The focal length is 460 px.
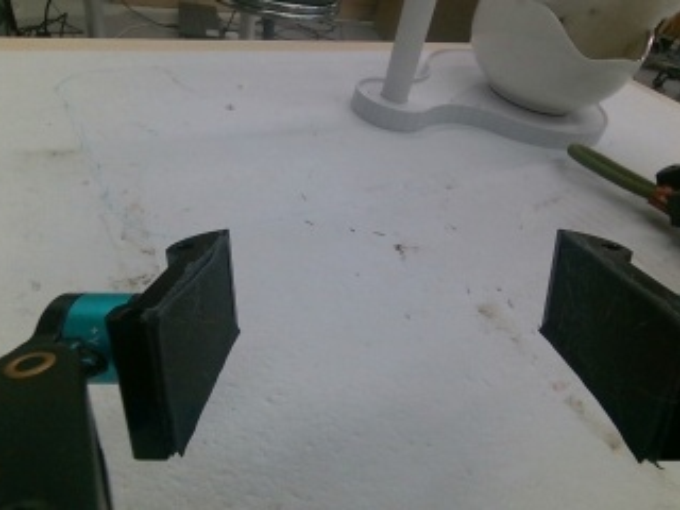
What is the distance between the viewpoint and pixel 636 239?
286 mm

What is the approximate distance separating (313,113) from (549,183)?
17.1 centimetres

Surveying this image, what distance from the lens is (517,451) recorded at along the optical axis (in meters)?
0.161

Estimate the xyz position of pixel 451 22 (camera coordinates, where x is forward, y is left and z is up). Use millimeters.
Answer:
(1928, -472, 983)

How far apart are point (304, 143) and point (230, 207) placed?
0.083 metres

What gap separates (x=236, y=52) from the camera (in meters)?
0.377

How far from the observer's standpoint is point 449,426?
16.4 centimetres

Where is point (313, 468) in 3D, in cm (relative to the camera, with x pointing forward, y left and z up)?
(14.4, 0.8, -6.7)

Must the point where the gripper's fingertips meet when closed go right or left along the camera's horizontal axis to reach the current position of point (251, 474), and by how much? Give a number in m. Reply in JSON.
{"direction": "left", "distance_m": 0.039}

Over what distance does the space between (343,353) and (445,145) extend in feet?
0.662

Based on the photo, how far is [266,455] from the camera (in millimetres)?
144

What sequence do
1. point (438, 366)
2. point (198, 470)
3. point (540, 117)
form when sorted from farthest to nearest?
point (540, 117) > point (438, 366) > point (198, 470)

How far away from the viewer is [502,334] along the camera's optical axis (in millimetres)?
202

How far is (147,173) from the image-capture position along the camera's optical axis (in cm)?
23.7

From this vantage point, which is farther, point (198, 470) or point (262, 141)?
point (262, 141)

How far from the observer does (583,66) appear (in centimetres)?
32.2

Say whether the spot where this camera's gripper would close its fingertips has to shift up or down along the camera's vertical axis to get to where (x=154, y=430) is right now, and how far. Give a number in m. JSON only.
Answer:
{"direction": "down", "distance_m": 0.021}

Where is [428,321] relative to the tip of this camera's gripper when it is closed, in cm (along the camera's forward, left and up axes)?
(8.6, -2.6, -2.1)

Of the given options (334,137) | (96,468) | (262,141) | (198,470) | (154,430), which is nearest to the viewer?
(96,468)

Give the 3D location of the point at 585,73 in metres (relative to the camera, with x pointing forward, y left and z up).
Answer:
(0.326, -0.177, 0.131)

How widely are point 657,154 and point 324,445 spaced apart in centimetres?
41.5

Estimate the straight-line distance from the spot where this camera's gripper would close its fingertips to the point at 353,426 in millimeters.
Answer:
68

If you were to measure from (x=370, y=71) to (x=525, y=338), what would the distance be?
0.289m

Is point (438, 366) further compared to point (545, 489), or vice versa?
point (438, 366)

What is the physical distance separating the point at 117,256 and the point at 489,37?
1.018ft

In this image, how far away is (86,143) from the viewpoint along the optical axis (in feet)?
0.806
